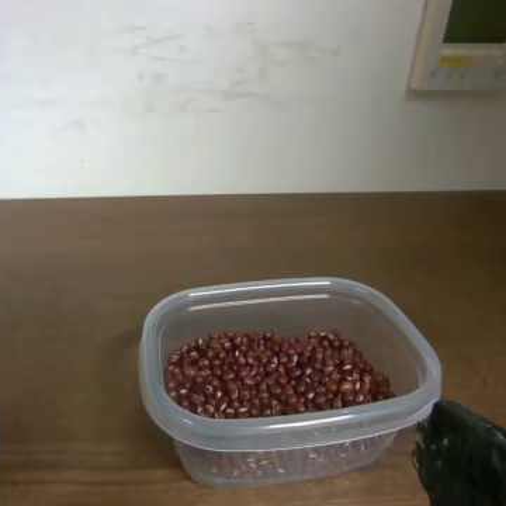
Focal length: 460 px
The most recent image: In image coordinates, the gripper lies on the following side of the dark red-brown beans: left.
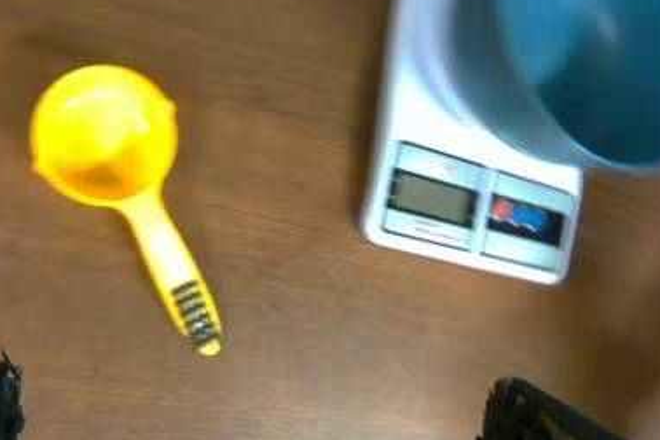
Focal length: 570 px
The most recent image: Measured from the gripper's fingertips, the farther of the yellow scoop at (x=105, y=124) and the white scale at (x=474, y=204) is the white scale.
